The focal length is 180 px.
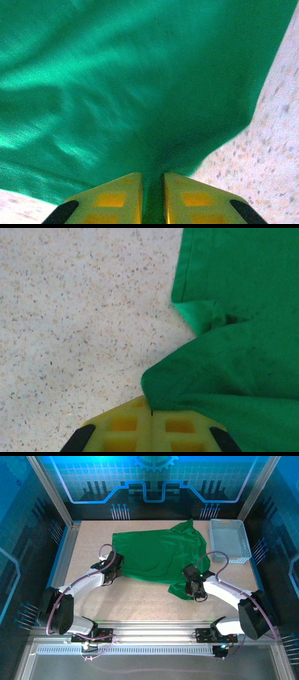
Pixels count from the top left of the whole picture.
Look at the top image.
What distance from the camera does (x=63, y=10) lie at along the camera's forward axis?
0.312ft

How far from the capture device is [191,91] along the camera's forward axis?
0.346ft

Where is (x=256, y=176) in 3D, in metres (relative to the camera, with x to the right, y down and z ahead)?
(0.071, 0.042, 0.120)

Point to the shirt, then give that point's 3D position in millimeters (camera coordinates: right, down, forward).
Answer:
(131, 84), at (-11, -17, 105)

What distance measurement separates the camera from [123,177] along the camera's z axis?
0.273 feet

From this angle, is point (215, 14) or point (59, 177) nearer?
point (215, 14)

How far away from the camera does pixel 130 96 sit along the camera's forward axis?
10.7cm

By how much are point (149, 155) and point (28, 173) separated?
80mm

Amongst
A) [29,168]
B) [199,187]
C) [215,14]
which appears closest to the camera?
[199,187]

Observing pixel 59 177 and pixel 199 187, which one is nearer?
pixel 199 187

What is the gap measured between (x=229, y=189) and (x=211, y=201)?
2.68 inches

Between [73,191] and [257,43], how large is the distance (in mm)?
144

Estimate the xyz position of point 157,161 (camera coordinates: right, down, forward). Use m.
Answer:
(0.005, 0.030, 0.116)

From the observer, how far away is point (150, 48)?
100 millimetres

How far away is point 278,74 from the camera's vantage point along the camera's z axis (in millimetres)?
104

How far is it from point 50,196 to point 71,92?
0.242 feet

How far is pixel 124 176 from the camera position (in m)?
0.08

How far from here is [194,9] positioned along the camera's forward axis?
94mm
